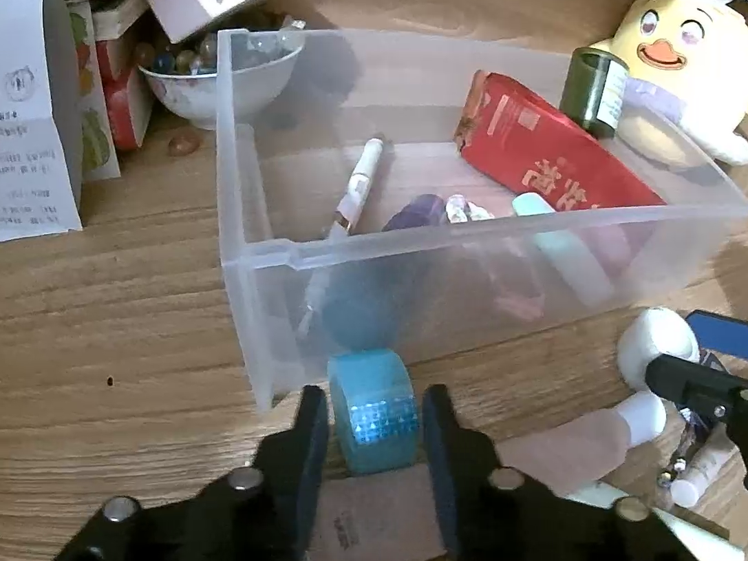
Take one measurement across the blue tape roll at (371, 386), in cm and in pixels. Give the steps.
Physical size ≈ 3.5 cm
Opposite edges: (365, 352), (384, 470)
Apparent size = sqrt((384 - 365)^2 + (470 - 352)^2) = 120 px
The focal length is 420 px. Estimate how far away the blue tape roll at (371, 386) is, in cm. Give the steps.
Depth = focal length * physical size / apparent size = 420 * 3.5 / 120 = 12.2 cm
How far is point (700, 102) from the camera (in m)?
0.239
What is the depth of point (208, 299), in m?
0.170
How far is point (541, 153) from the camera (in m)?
0.213
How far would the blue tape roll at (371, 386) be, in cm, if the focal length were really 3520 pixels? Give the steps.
Depth = focal length * physical size / apparent size = 3520 * 3.5 / 120 = 102.7 cm
